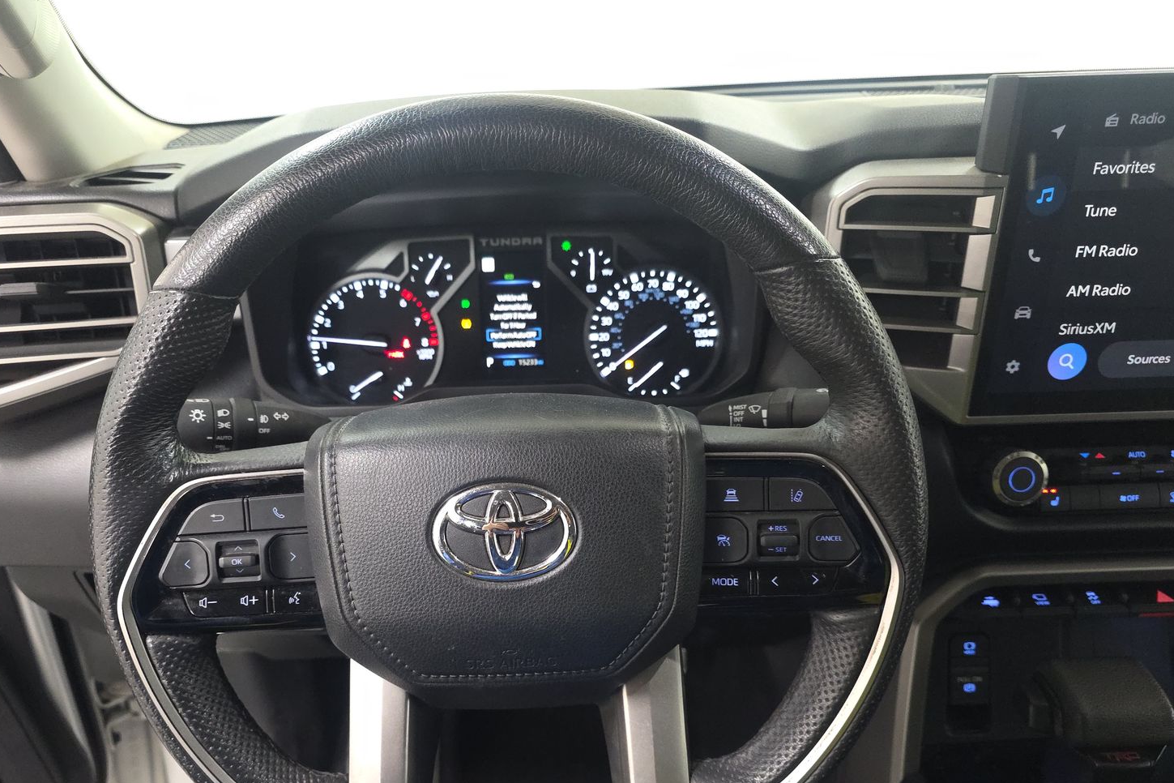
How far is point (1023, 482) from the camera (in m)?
0.527
